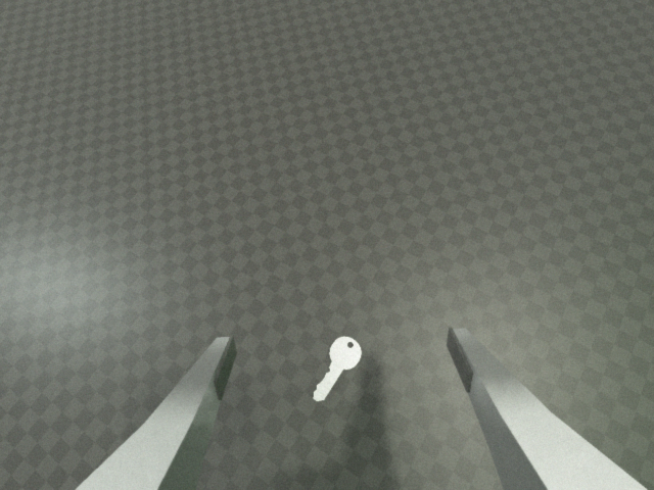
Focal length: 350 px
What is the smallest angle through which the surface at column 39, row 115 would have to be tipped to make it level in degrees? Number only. 0
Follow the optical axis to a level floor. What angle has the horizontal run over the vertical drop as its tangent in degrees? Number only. 23
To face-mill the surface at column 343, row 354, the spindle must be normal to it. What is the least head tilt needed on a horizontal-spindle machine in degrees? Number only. 90
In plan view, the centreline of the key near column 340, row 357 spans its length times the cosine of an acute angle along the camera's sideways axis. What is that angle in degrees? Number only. 46
